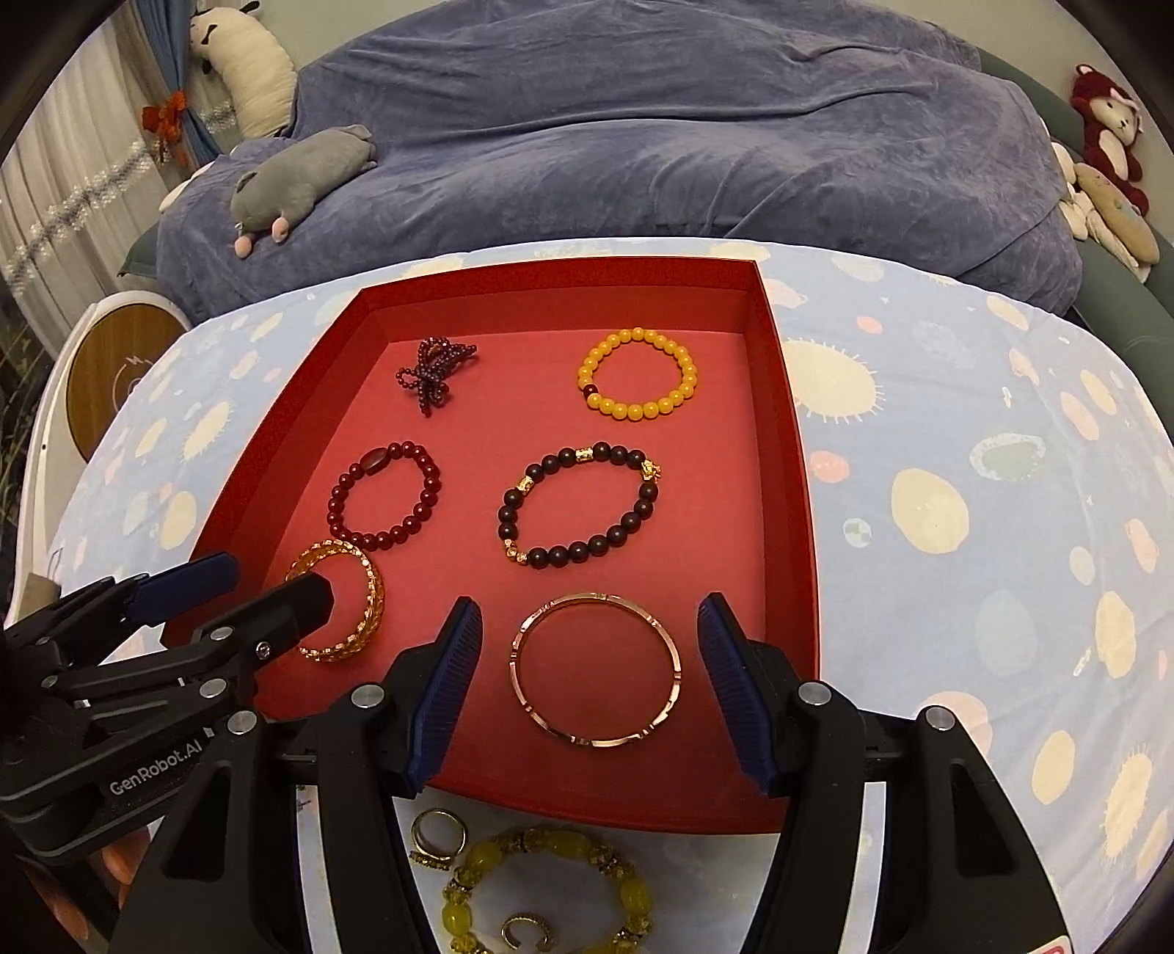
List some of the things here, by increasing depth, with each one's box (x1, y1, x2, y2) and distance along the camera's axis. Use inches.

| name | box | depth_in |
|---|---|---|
| gold ring | [409, 808, 467, 870] | 4.6 |
| gold bangle | [285, 539, 385, 663] | 6.6 |
| yellow bead bracelet | [577, 327, 698, 422] | 8.4 |
| dark red bead bracelet | [327, 441, 442, 552] | 8.6 |
| dark bead bundle | [396, 337, 477, 417] | 9.8 |
| red cardboard box | [194, 257, 818, 834] | 10.0 |
| gray plush toy | [230, 125, 376, 259] | 26.2 |

